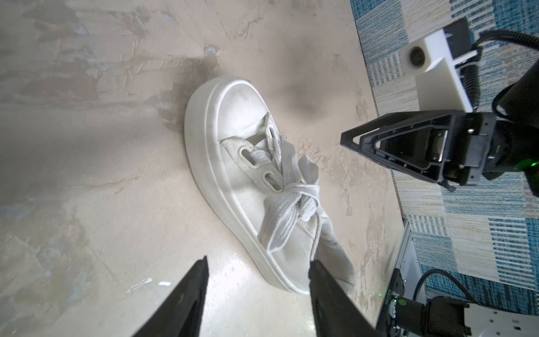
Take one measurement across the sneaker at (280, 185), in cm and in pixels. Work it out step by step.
True size ≈ 10.8 cm
Edges: (227, 226), (312, 161)
Size in the image = √((312 - 227)² + (226 - 161)²) = 107 px
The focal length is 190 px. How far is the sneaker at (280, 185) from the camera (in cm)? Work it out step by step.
Depth = focal length · true size / size in the image = 190 · 10.8 / 107 = 19.2 cm
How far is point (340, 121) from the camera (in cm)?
41.0
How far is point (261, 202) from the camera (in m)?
0.184
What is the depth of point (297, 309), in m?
0.265
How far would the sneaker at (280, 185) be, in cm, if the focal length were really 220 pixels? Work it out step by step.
Depth = focal length · true size / size in the image = 220 · 10.8 / 107 = 22.2 cm
